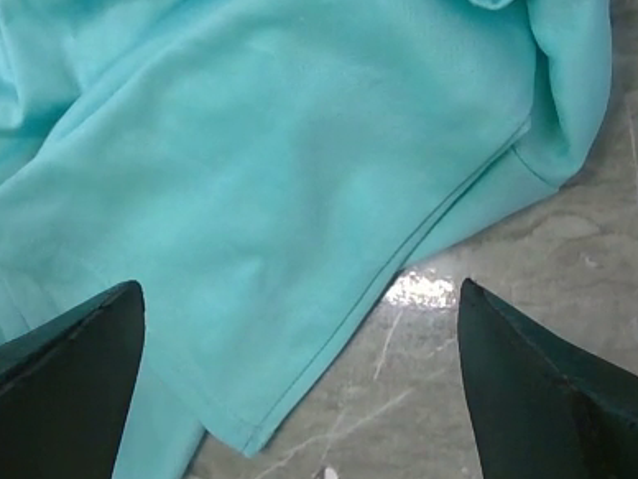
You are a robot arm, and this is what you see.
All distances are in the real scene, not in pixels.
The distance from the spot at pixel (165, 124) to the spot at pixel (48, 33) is 6.3 cm.
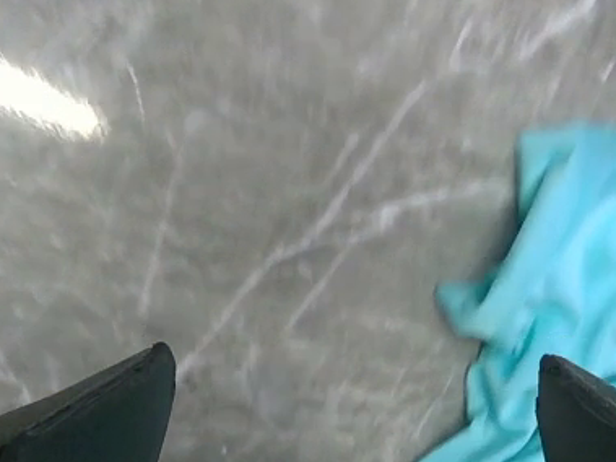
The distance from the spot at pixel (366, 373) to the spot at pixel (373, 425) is 3.1 cm.
